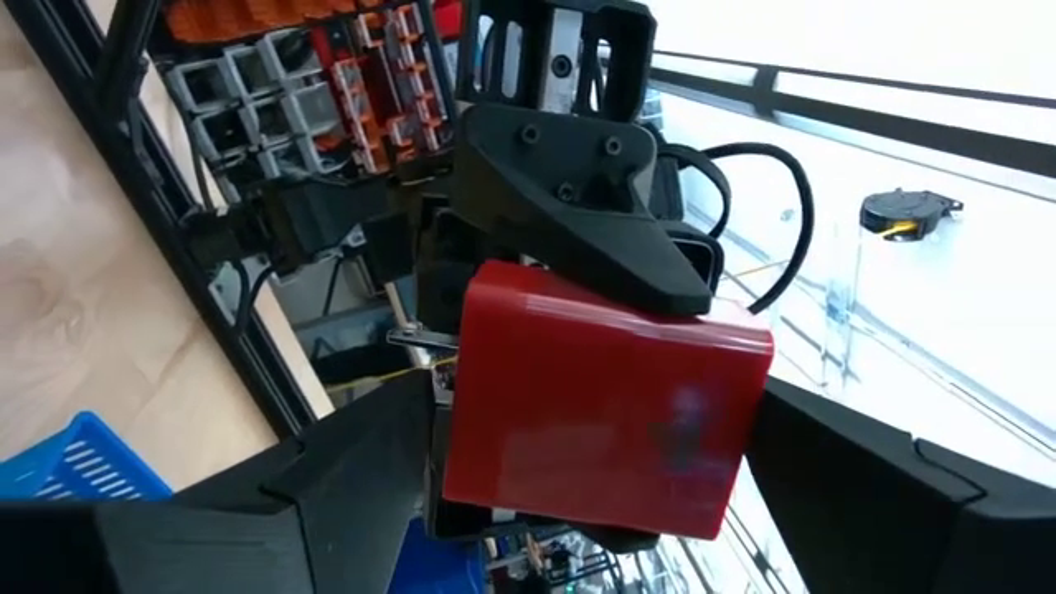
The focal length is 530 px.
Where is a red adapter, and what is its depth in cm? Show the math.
Position in the image: (611, 393)
Opposite edges: (455, 378), (750, 427)
Apparent size = √((750 - 455)² + (427 - 378)²) = 299 px
True size ≈ 5.3 cm
Depth = focal length · true size / apparent size = 530 · 5.3 / 299 = 9.4 cm
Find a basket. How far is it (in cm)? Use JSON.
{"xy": [78, 467], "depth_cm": 28.6}
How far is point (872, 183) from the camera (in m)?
2.692
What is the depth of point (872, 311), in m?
3.078
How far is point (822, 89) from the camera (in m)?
2.549
